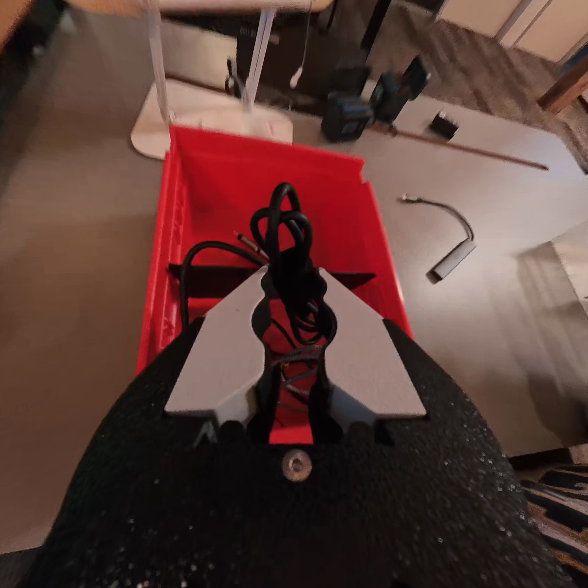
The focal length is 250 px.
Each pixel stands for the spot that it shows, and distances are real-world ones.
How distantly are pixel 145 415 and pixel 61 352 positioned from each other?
0.25m

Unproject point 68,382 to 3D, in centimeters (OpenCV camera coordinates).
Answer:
(-20.7, 8.1, 22.6)

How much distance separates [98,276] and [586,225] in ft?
2.58

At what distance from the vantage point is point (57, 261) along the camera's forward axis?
26.2 cm

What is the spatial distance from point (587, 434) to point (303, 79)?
76.5 centimetres

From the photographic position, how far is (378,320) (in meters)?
0.09

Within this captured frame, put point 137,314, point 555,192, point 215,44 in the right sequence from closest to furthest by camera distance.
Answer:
point 137,314, point 215,44, point 555,192

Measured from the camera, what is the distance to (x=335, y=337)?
8.6 centimetres

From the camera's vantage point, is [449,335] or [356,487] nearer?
[356,487]

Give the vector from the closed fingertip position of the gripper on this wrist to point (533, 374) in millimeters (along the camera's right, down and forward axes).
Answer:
(358, 136, 217)

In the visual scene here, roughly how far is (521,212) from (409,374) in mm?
676

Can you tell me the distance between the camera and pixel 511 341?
38.3 cm

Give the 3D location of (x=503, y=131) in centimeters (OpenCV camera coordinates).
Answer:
(55.9, -43.3, 65.8)

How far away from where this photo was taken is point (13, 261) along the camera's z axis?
251 mm

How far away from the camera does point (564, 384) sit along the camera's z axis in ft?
1.24

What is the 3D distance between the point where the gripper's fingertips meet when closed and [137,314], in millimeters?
203

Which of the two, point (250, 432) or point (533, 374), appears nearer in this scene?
point (250, 432)

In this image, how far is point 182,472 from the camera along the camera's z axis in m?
0.05

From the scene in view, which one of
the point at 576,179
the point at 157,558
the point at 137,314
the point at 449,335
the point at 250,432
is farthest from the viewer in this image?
the point at 576,179

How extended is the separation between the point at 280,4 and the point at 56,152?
1.031ft

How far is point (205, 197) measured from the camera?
309 mm

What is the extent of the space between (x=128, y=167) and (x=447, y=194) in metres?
0.55

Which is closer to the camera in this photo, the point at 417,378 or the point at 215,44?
the point at 417,378

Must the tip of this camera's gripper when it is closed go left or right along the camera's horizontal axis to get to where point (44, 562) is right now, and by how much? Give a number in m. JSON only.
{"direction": "left", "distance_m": 0.042}

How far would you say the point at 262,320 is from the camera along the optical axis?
103 mm

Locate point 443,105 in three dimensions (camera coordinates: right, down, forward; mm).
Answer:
(379, -479, 625)

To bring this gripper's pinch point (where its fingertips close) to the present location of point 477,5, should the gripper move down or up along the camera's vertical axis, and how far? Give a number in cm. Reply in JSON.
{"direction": "up", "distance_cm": 333.1}
